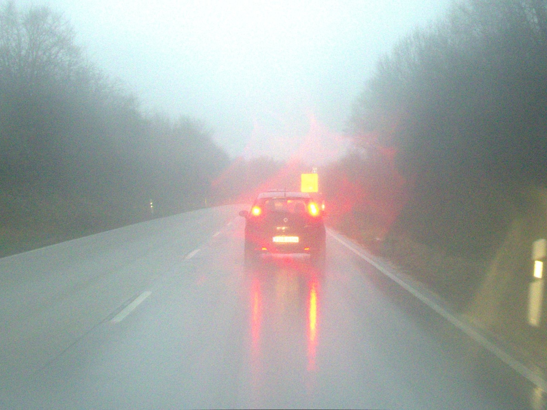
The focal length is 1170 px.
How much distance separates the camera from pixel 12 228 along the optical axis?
120ft

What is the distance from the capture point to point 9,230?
118ft

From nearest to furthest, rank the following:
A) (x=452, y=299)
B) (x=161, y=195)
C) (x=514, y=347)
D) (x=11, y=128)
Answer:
(x=514, y=347) → (x=452, y=299) → (x=11, y=128) → (x=161, y=195)

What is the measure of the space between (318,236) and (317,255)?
0.39 m

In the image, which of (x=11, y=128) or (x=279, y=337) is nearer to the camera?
(x=279, y=337)

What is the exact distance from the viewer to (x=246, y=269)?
22.9 metres

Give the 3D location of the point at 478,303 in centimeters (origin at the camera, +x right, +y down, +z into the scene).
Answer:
(275, 132, 1569)

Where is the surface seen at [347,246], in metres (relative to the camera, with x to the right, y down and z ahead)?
(1.45, 0.82, 23.09)

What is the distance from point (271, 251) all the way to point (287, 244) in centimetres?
33

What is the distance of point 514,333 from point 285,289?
1053 cm

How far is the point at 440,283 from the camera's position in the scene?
18709mm

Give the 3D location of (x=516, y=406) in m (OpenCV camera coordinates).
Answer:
(2.67, 2.20, 12.88)

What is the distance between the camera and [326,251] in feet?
75.2

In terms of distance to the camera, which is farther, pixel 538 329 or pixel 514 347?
pixel 538 329

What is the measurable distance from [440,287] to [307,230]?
4.76 m

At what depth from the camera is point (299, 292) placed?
2287 cm

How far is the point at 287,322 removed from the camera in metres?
22.9

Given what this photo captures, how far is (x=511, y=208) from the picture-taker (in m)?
12.9

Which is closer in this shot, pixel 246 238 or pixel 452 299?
pixel 452 299

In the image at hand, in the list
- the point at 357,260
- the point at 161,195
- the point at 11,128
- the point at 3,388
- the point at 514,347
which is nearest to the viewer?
the point at 3,388

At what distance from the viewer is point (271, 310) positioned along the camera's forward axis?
22.9m

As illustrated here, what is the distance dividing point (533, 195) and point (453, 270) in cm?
803

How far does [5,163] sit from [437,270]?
27.2m
